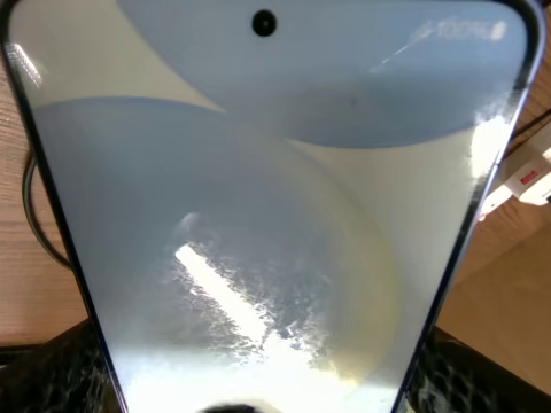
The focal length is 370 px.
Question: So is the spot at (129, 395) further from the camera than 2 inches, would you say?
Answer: yes

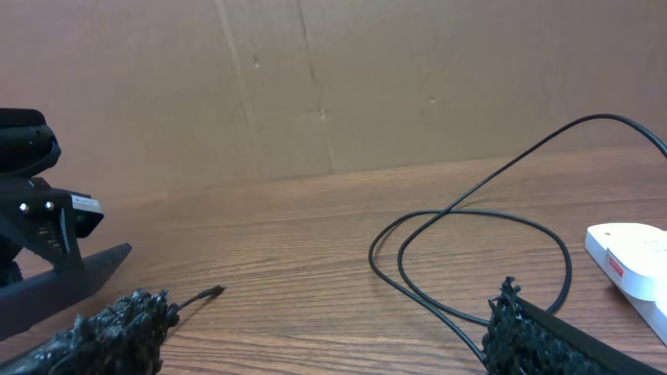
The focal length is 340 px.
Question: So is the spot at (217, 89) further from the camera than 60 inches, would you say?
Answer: no

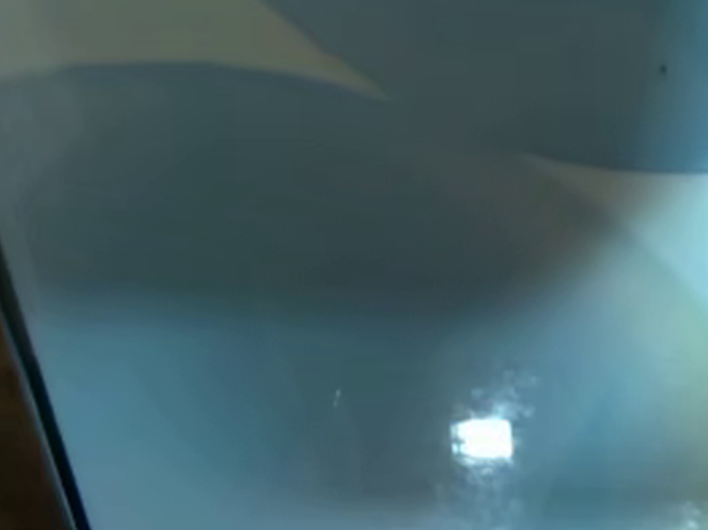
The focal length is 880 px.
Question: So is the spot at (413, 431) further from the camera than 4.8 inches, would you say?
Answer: no

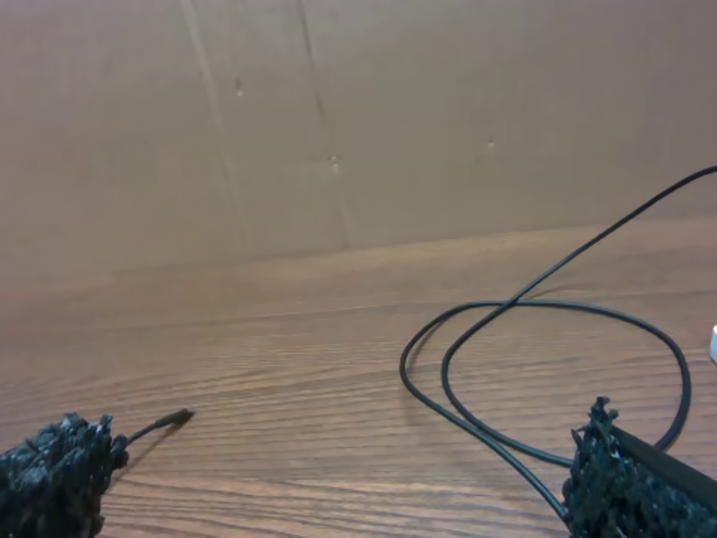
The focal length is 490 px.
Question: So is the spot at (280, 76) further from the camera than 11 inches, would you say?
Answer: yes

